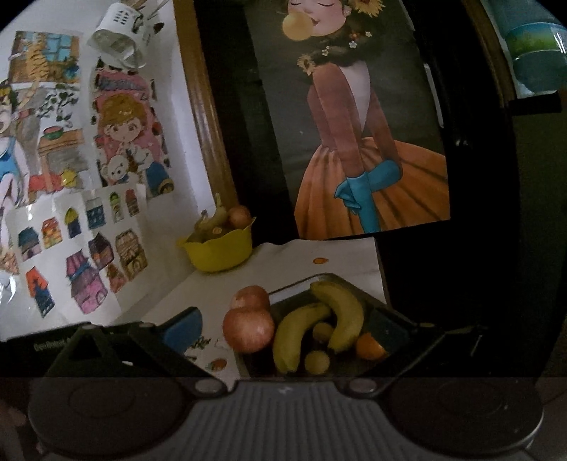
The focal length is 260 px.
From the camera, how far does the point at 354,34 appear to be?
690mm

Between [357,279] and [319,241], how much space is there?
0.266 metres

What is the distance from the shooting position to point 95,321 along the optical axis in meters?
0.383

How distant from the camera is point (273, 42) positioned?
2.449 ft

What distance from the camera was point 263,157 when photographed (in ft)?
2.988

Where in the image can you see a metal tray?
[321,278]

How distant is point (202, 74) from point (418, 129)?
0.732m

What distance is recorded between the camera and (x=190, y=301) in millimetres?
532

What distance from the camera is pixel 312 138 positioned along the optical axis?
0.857 metres

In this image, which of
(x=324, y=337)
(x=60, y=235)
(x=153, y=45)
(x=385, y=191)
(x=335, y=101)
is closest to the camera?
(x=324, y=337)

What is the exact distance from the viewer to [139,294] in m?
0.510

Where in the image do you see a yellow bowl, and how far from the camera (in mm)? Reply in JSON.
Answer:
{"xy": [222, 252], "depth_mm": 612}

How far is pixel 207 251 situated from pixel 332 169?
0.525 m

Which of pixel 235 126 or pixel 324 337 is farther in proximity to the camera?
pixel 235 126

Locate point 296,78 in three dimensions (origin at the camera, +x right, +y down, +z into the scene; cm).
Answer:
(3.7, -58.7, 78.8)

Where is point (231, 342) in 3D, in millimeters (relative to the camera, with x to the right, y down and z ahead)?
(-66, 118, 303)

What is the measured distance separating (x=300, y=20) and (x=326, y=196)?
2.264 ft

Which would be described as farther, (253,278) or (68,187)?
(253,278)

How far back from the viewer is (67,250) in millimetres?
351
